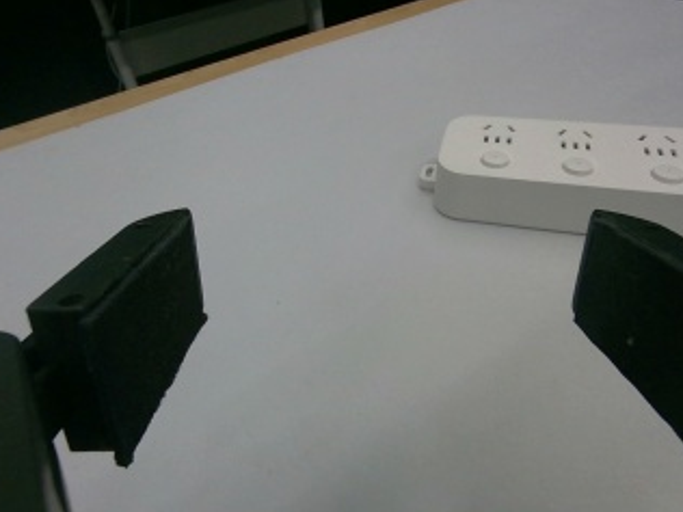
(1) Can you see whether the surface at column 390, row 128 or the surface at column 411, row 400 is farther from the camera?
Solution: surface at column 390, row 128
(2) If I drew a straight line from the surface at column 390, row 128 to the surface at column 333, row 452, how long would it be? (Unit: metres) Round it.
Solution: 0.26
(3) Say which is more distant from the camera: the surface at column 182, row 106 or the surface at column 333, row 452.
Solution: surface at column 182, row 106
